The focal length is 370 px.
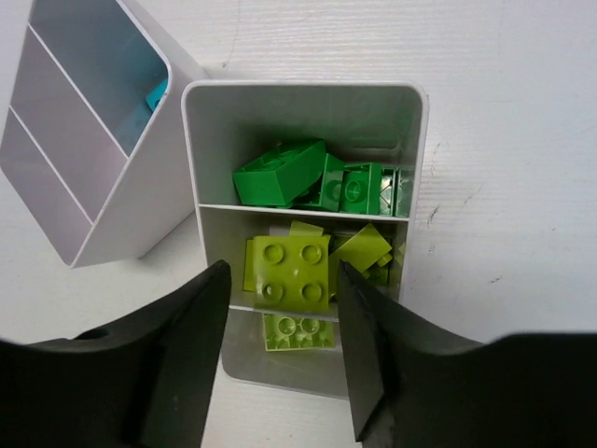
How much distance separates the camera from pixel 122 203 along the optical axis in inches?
7.87

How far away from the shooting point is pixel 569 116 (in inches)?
9.32

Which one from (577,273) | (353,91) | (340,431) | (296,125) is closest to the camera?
(353,91)

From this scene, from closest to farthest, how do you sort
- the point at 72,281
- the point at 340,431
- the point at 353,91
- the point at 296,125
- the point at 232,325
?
1. the point at 353,91
2. the point at 296,125
3. the point at 232,325
4. the point at 340,431
5. the point at 72,281

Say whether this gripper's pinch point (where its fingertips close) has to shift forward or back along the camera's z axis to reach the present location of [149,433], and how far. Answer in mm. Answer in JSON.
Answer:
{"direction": "back", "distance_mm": 76}

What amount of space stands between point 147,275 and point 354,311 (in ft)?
0.789

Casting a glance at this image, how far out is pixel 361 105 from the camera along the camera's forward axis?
0.149 m

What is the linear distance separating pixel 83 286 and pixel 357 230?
24.3cm

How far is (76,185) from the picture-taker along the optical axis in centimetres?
21.4

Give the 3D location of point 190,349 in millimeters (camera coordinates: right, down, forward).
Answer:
(-28, 31, 93)

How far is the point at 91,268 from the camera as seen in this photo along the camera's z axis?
1.013 ft

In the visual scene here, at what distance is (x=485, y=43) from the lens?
0.247m

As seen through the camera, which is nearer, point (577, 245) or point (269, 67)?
point (577, 245)

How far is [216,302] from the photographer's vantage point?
0.402ft

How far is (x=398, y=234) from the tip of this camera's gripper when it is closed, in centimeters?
7.1

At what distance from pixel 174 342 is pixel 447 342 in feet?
0.190

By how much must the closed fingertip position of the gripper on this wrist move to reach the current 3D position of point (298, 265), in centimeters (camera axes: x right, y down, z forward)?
(0.6, 0.2, 4.2)

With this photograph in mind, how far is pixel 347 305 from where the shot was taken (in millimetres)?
114

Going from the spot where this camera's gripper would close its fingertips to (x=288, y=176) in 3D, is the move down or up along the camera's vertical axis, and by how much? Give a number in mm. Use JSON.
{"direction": "up", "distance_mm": 44}

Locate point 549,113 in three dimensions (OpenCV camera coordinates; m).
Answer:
(0.166, -0.077, 0.239)

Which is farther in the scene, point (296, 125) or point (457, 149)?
point (457, 149)

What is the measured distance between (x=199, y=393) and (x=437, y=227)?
20.1 centimetres

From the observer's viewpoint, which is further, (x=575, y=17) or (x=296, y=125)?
(x=575, y=17)

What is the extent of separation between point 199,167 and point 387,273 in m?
0.125

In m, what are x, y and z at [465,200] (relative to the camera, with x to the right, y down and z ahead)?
(0.115, -0.020, 0.249)

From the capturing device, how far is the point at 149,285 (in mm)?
298

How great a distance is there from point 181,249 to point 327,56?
0.186 meters
